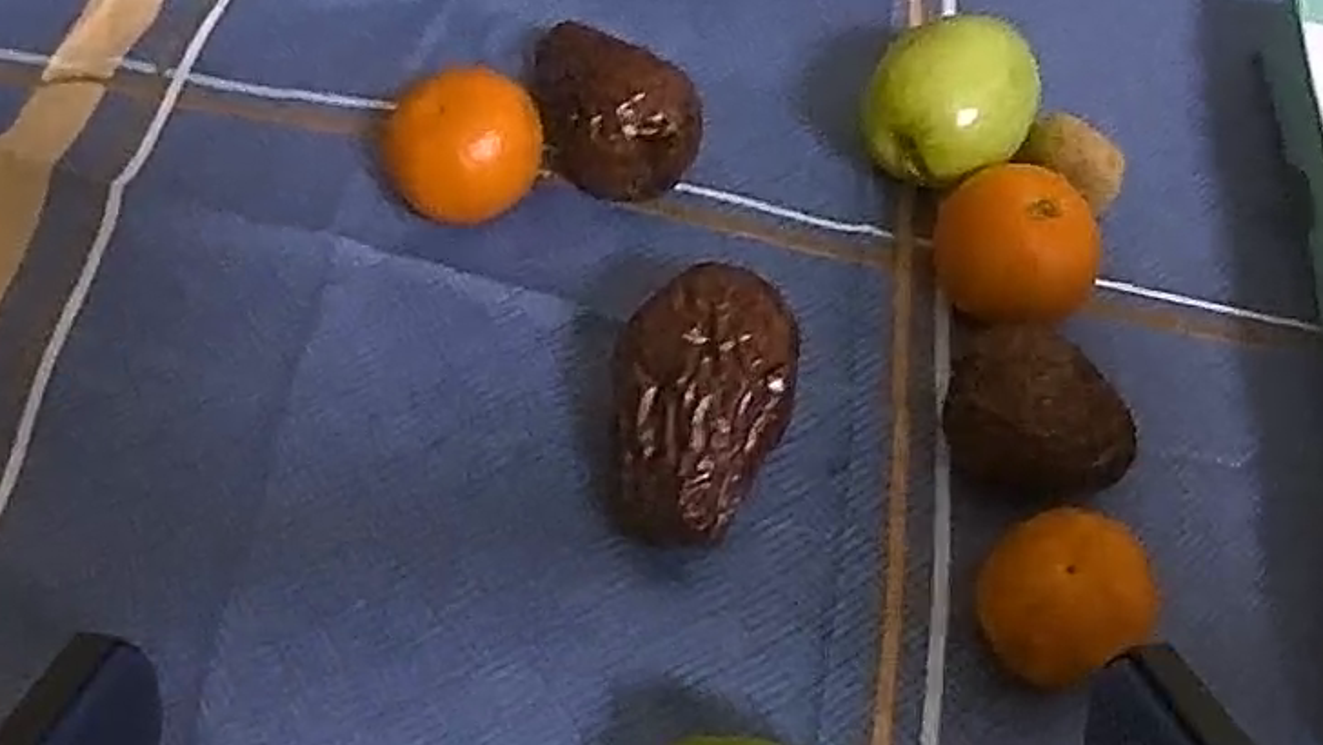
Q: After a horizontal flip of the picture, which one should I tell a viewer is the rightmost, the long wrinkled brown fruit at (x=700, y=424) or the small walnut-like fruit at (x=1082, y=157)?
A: the long wrinkled brown fruit
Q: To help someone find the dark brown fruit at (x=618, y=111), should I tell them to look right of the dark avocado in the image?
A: no
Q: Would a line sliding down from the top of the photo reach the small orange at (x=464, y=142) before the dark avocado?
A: yes
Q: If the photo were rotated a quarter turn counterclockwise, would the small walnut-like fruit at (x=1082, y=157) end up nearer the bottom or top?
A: top
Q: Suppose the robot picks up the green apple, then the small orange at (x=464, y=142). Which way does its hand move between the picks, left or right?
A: left
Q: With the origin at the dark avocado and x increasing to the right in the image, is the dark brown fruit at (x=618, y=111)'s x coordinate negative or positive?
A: negative
